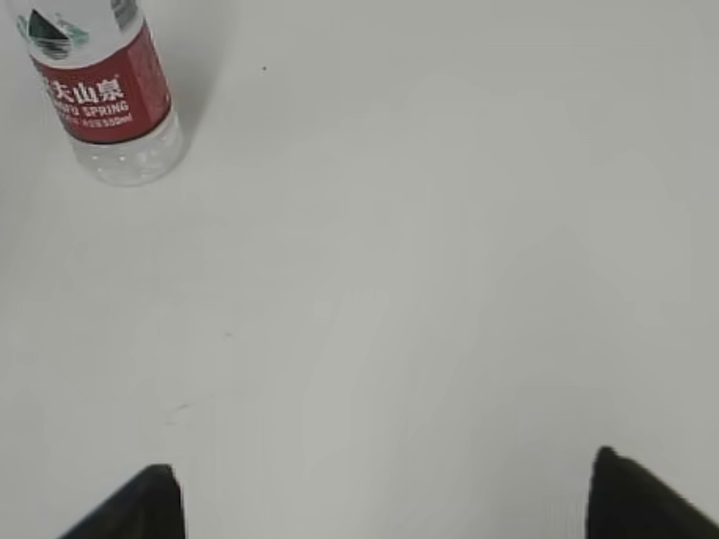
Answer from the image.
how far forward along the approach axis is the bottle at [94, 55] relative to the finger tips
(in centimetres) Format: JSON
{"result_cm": 31}
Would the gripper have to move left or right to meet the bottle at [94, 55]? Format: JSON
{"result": "left"}
